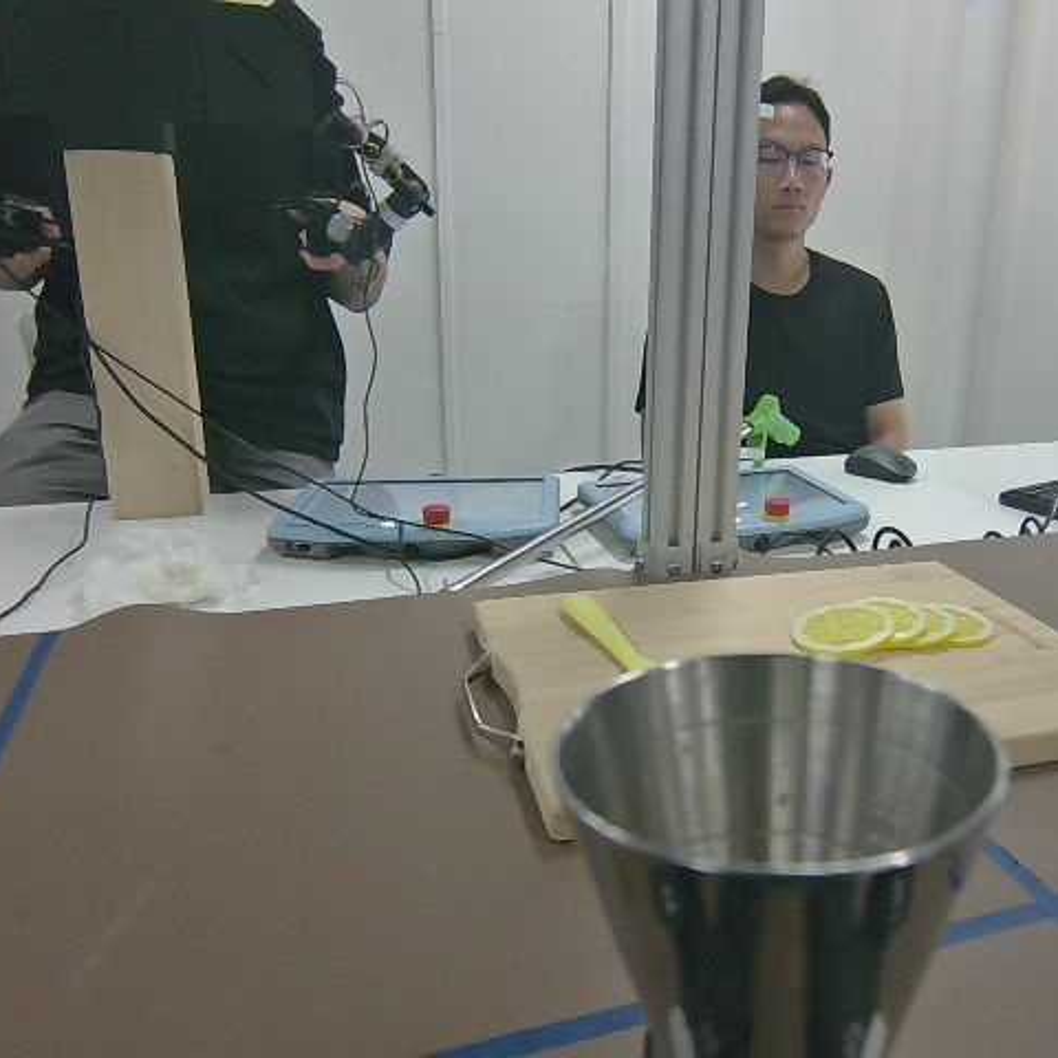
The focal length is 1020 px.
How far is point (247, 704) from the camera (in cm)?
52.8
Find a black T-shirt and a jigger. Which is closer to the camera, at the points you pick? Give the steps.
Black T-shirt: pixel (823, 347), depth ≈ 182.0 cm
Jigger: pixel (735, 924), depth ≈ 17.4 cm
Comparison: 17.4 < 182.0
Answer: jigger
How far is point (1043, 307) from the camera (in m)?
2.50
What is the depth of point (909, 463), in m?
1.45
